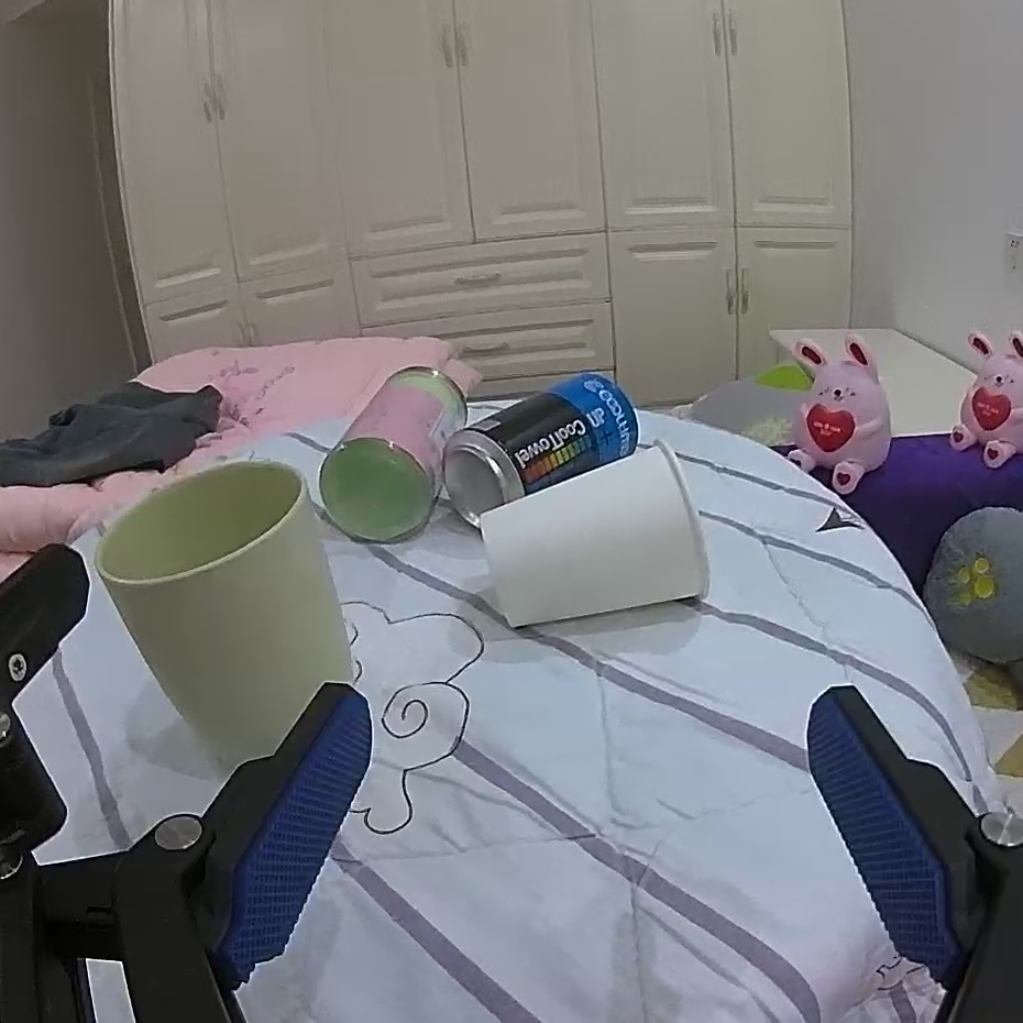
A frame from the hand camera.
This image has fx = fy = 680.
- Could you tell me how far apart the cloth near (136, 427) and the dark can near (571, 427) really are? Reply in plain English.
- Taking depth into account, the cloth near (136, 427) and the dark can near (571, 427) are 37.4 inches apart.
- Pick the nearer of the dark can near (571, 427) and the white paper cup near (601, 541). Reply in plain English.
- Of the dark can near (571, 427) and the white paper cup near (601, 541), the lower depth value goes to the white paper cup.
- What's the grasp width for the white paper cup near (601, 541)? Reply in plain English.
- A grasp on the white paper cup near (601, 541) requires a jaw opening of about 2.3 inches.
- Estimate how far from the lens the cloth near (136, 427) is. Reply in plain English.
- From the viewpoint of this photo, the cloth near (136, 427) is 37.6 inches away.
